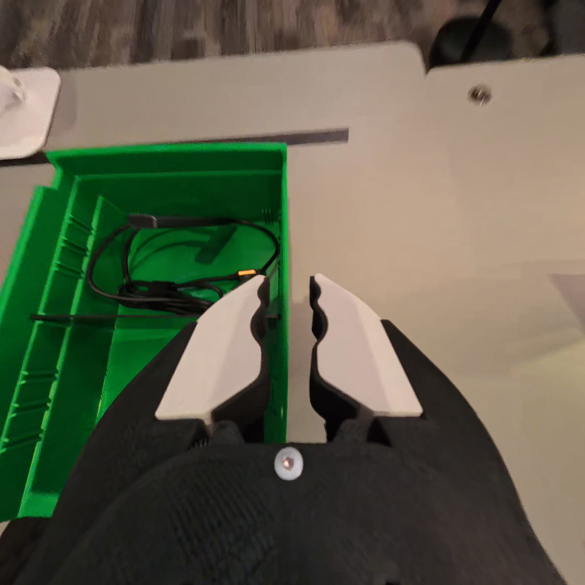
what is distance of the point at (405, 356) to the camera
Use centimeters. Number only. 8.0
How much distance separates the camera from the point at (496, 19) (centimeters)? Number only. 138.2
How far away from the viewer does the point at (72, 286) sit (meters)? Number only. 0.230
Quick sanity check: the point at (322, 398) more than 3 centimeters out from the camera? Yep.
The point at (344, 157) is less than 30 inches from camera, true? Yep.
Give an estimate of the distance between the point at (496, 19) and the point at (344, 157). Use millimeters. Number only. 2027
